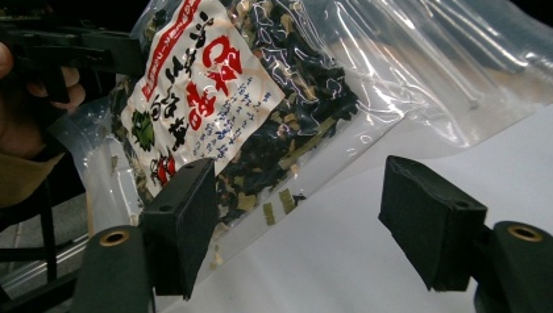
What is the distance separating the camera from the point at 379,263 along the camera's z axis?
227mm

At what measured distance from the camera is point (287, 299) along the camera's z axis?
221 mm

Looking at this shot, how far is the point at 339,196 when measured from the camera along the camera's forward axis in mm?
285

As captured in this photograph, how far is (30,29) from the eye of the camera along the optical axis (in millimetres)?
204

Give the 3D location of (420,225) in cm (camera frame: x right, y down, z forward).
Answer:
(4.0, 1.9, 7.8)

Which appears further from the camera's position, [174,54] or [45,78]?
[45,78]

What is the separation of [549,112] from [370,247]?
26.5cm

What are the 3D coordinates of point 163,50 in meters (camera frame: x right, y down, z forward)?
(-0.070, -0.066, 0.178)

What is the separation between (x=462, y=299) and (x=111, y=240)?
0.23 m

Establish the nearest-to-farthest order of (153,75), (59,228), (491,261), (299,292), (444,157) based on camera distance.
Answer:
(491,261) < (153,75) < (299,292) < (444,157) < (59,228)

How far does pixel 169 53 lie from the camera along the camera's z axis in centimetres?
17.6

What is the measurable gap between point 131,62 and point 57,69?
0.06 metres

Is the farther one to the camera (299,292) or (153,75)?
(299,292)

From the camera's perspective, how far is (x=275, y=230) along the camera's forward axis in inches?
10.49

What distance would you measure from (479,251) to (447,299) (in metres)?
0.17

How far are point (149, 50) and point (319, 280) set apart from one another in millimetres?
209

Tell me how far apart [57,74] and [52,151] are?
0.10 metres

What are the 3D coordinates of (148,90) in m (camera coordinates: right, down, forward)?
(-0.085, -0.044, 0.190)

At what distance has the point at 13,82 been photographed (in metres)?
0.22

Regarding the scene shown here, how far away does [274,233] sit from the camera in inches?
10.43

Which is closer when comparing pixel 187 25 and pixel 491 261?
pixel 491 261

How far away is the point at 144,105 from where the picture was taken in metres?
0.19

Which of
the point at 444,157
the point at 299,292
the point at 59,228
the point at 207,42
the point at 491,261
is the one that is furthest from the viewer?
the point at 59,228
